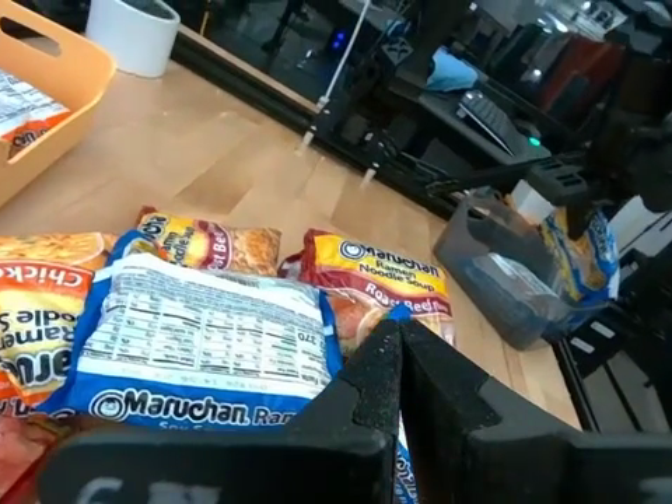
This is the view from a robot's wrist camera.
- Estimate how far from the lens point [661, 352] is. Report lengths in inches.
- approximately 103.7in
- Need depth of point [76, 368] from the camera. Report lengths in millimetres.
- approximately 198mm
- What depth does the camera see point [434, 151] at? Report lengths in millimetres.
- approximately 1088mm
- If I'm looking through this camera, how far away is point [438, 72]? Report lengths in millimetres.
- approximately 1135mm
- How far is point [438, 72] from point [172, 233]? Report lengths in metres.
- approximately 0.989m
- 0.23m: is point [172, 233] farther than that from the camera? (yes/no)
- yes
